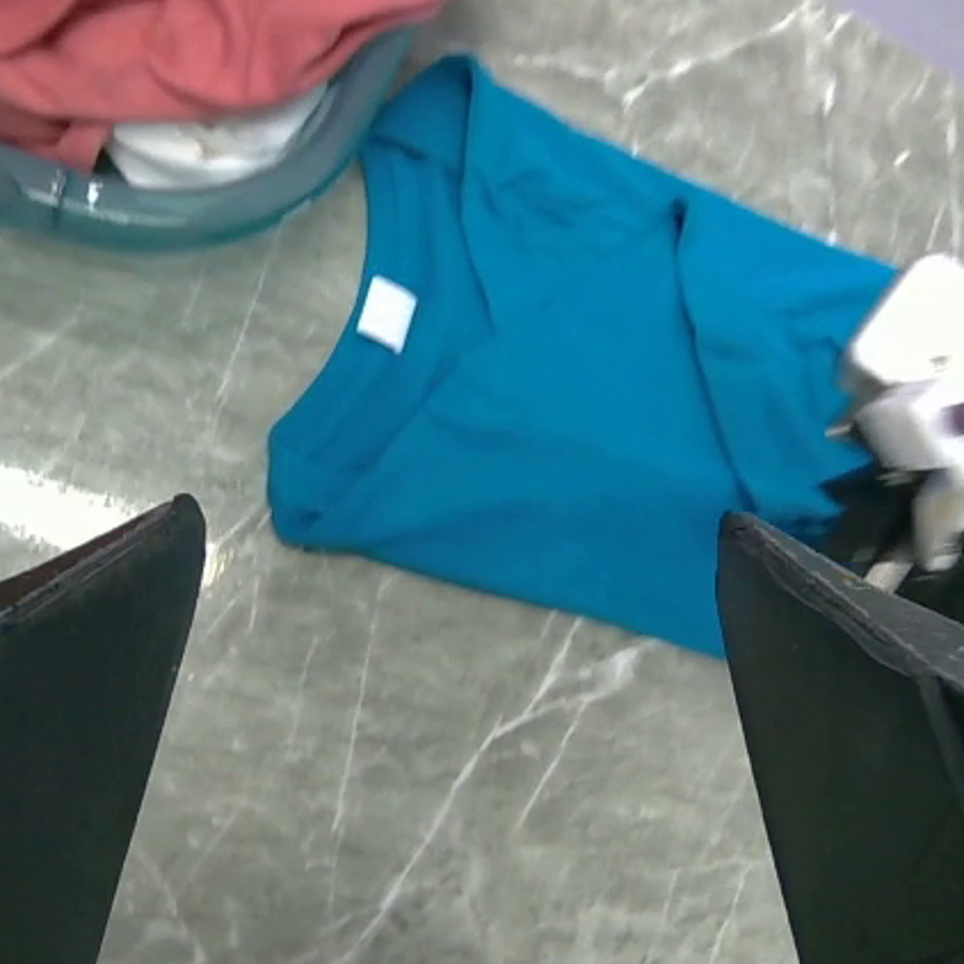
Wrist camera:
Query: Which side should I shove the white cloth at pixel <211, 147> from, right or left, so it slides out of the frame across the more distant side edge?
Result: left
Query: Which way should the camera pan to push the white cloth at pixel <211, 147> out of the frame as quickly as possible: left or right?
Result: right
